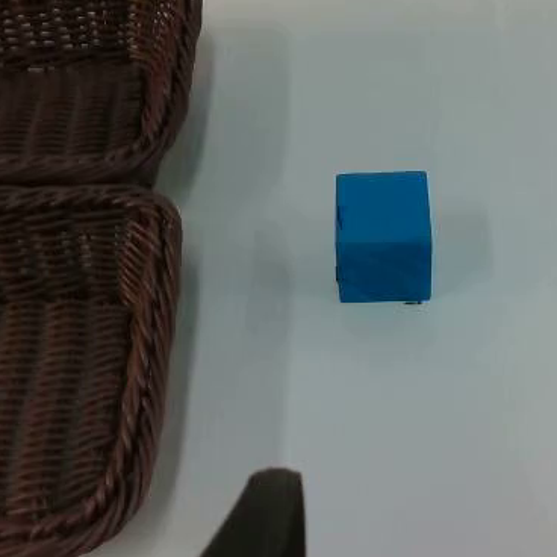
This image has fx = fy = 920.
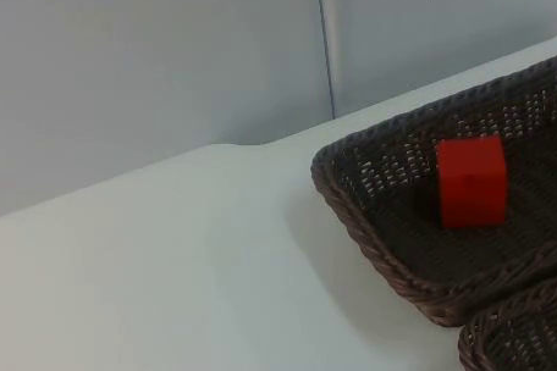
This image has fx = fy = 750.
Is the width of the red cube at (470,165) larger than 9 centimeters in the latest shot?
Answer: no
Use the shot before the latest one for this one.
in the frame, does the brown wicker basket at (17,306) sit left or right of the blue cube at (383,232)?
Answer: left
